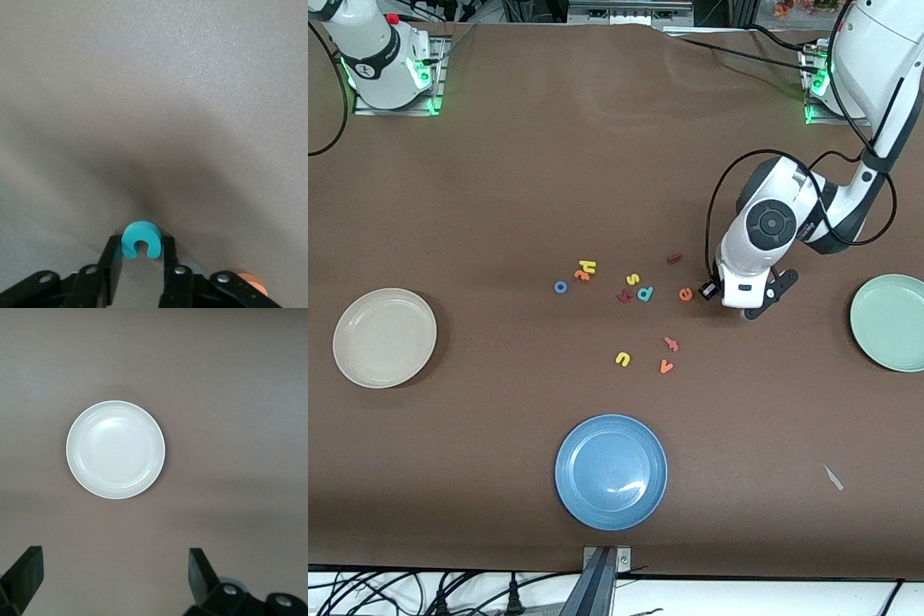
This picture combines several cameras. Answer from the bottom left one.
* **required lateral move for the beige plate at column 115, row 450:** left
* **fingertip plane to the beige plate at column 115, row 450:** 36.2 cm
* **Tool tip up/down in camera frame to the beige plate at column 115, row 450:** up
